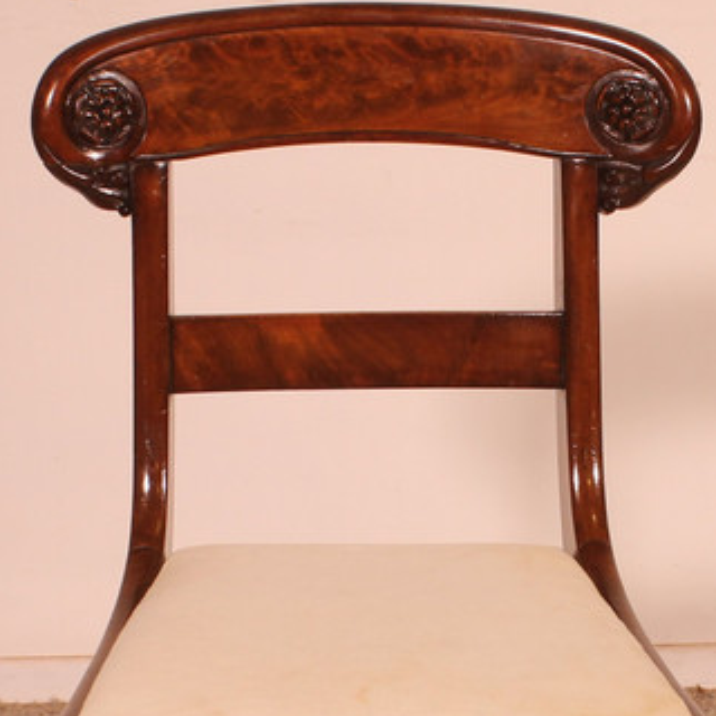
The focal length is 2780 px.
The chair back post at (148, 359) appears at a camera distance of 2076 millimetres.
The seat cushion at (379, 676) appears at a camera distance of 1785 millimetres.
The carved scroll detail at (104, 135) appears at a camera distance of 2035 millimetres.
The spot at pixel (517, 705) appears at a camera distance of 1757 millimetres.
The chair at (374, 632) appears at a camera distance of 1866 millimetres.
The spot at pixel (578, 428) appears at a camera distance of 2092 millimetres.
